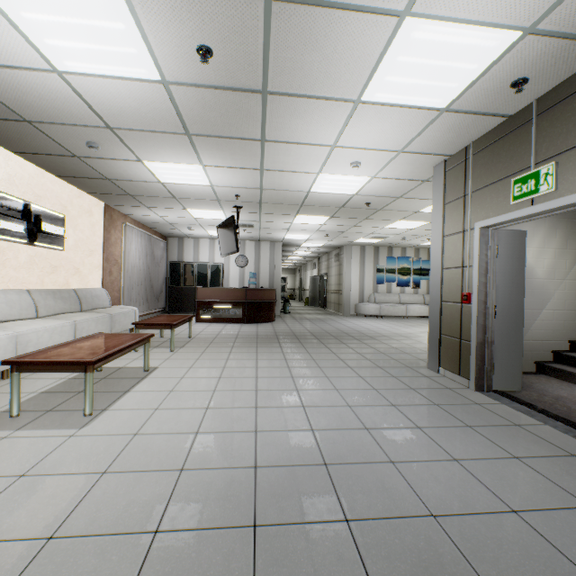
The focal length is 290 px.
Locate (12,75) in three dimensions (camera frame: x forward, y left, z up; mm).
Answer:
(2852, 2731, 2107)

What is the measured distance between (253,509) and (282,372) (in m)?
2.66

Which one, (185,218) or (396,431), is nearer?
(396,431)

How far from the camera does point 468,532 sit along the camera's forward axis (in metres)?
1.52

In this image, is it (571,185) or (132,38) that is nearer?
(132,38)

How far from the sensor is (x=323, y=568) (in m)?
1.30

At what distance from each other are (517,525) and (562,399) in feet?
9.27

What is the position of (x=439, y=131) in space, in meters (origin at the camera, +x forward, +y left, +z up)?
(3.66, -1.93, 1.98)

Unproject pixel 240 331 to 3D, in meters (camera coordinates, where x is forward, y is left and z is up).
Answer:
(7.97, 1.31, -1.21)

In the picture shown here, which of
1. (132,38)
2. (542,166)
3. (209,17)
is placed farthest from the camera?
(542,166)

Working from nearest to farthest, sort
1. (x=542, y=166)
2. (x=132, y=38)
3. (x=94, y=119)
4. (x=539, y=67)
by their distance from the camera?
(x=132, y=38) < (x=539, y=67) < (x=542, y=166) < (x=94, y=119)

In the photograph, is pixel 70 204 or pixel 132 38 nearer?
pixel 132 38

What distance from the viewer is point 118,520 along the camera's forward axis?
60.4 inches

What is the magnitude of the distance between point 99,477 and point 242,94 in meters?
3.56

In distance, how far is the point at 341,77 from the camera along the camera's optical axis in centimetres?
277

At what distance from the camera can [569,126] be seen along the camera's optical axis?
8.73 ft

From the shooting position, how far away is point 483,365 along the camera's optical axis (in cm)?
370

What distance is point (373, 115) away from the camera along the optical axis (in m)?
3.35

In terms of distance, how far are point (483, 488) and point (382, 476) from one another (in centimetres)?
63

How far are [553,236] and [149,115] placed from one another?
20.5 feet

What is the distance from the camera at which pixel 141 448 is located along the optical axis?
2207 mm

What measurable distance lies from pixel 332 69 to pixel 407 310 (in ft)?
38.1

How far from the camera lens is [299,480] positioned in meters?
1.90
